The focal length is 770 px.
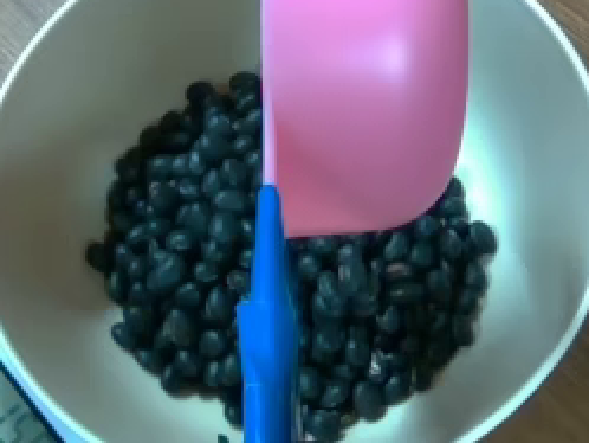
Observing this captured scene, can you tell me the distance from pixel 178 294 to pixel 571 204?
0.115 meters

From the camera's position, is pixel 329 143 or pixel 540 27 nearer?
pixel 329 143

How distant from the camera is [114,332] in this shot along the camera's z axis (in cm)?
23.9

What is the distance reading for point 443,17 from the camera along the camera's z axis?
0.412 feet

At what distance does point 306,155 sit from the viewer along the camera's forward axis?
130 mm

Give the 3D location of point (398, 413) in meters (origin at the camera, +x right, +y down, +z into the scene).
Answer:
(0.031, 0.056, 0.228)

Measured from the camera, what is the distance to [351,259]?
23.0 centimetres

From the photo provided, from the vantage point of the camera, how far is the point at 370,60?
12.4 centimetres

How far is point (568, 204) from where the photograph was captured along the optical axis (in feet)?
0.678

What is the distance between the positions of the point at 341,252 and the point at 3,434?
137 millimetres

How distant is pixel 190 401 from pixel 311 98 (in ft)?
0.440

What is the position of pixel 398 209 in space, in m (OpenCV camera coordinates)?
(0.019, -0.002, 0.139)

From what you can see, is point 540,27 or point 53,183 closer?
point 540,27

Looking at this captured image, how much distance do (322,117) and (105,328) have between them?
0.457 ft

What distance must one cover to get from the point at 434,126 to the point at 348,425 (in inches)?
5.00

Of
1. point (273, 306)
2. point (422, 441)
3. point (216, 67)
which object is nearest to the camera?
point (273, 306)

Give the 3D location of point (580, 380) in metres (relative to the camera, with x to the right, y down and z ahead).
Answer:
(0.100, 0.056, 0.271)

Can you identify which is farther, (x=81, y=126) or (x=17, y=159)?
(x=81, y=126)

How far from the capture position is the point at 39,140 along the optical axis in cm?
22.9

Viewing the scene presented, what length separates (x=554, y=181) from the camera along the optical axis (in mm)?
216

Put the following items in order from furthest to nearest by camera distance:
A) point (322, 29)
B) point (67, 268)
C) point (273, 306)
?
point (67, 268), point (322, 29), point (273, 306)

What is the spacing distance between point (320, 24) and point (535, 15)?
0.348 feet

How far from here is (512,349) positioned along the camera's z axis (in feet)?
0.679
